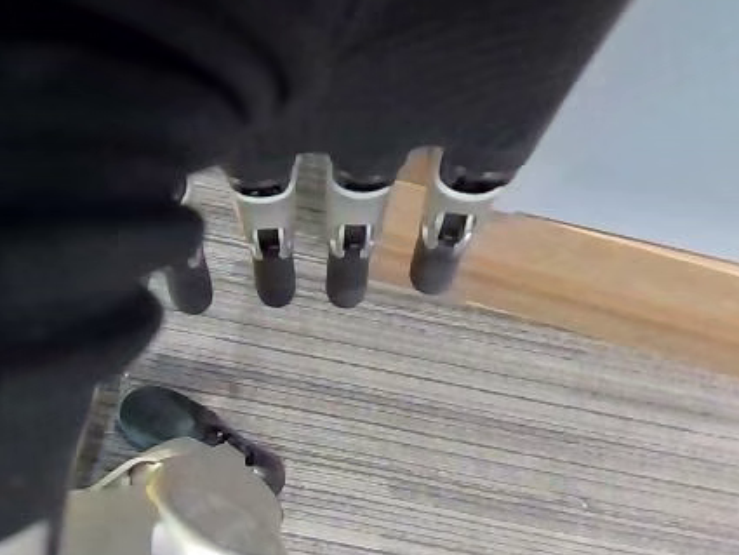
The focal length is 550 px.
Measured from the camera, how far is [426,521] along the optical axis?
61.4 centimetres

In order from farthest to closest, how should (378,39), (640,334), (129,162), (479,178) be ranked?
(640,334) > (479,178) > (378,39) > (129,162)

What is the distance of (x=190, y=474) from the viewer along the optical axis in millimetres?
253

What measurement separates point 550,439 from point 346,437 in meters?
0.247

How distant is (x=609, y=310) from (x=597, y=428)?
15.0 centimetres

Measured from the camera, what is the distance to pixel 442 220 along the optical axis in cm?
16.5

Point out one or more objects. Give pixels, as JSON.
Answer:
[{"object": "wooden skirting", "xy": [647, 293]}, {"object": "striped carpet", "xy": [525, 477]}]

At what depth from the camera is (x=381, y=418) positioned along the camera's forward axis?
644mm

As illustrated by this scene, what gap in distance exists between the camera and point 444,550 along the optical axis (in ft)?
1.993

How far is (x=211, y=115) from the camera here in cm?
7.0

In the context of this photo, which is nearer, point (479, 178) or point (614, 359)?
point (479, 178)

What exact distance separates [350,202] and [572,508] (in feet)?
2.043

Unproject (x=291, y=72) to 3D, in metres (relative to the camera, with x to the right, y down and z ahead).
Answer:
(-0.011, -0.029, 0.080)

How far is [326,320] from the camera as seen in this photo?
2.194 ft

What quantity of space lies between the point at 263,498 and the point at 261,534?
0.094 feet

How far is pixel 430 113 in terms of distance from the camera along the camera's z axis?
10.3 cm

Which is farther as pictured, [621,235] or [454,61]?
[621,235]

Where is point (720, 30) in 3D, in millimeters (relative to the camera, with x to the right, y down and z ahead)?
(192, -135, 359)
